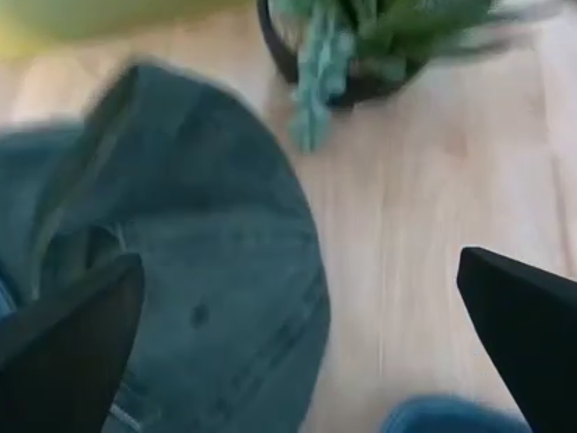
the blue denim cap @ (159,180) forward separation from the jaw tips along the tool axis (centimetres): 11
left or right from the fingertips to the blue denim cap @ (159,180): left
